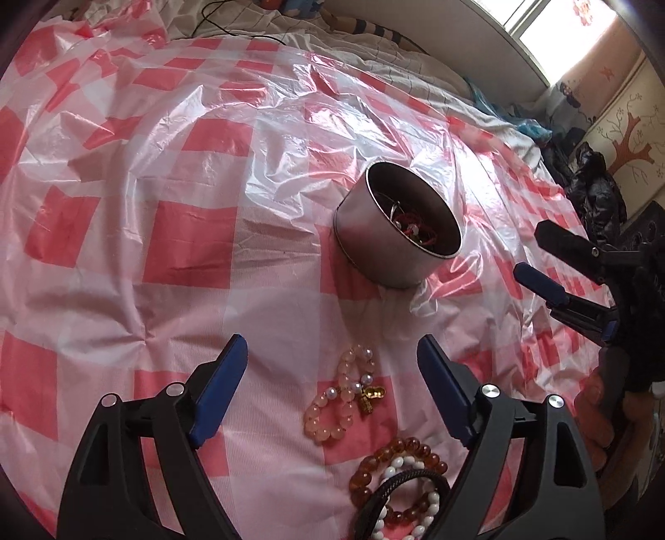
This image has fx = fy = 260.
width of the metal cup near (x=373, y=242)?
approx. 3.3 inches
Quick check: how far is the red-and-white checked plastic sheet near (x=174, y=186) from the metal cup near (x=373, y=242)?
approx. 5.7 inches
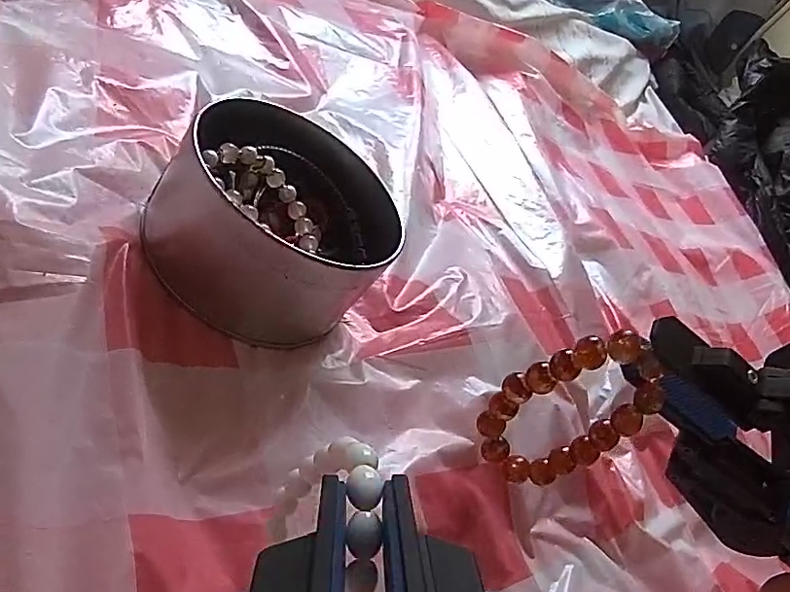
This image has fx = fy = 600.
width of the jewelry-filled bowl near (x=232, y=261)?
approx. 3.4 inches
